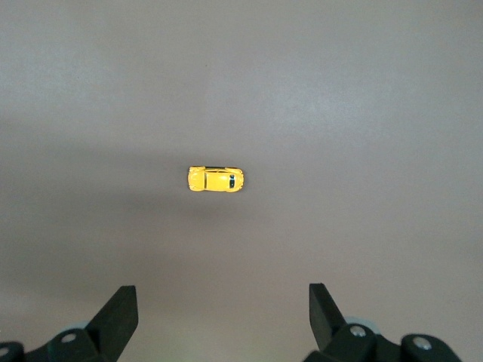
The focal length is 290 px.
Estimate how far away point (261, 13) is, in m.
0.519
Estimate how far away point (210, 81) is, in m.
0.545
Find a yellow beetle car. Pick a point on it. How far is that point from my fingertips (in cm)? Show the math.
Where the fingertips would meet: pixel (224, 288), depth ≈ 16.4 cm
Yellow beetle car: pixel (204, 179), depth ≈ 53.2 cm
Ahead = object depth - fingertip depth = 53.2 - 16.4 = 36.8 cm
Right of the fingertips ≈ -6.1 cm
Down from the fingertips ≈ -6.5 cm
Total distance = √(ahead² + right² + down²) = √(36.8² + (-6.1)² + (-6.5)²) = 37.9 cm
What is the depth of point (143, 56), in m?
0.544
